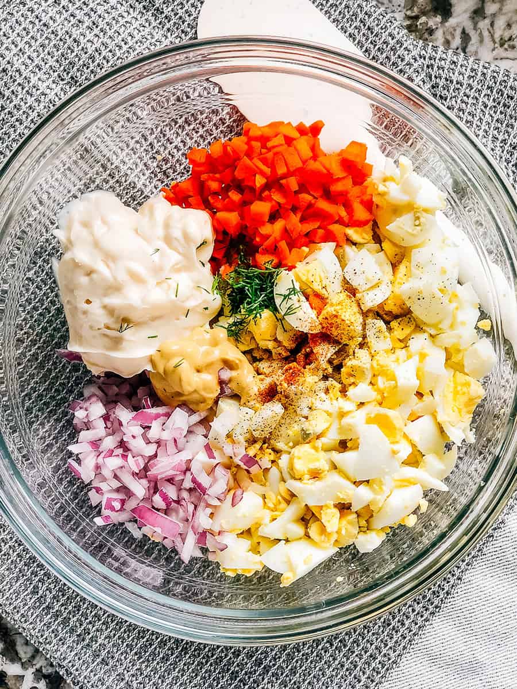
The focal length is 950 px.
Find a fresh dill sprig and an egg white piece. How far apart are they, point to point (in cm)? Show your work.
Fresh dill sprig: at (246, 295), depth ≈ 42.8 cm
Egg white piece: at (296, 557), depth ≈ 41.9 cm
Gap across the image ≈ 11.8 cm
Depth gap = 42.8 − 41.9 = 0.9 cm
Straight-line distance = √(gap across the image² + depth gap²) = √(11.8² + 0.9²) = 11.8 cm
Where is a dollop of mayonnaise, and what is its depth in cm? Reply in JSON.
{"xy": [132, 278], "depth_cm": 40.6}
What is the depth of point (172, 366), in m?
0.411
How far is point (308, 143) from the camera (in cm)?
42.5
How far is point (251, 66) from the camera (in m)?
0.458
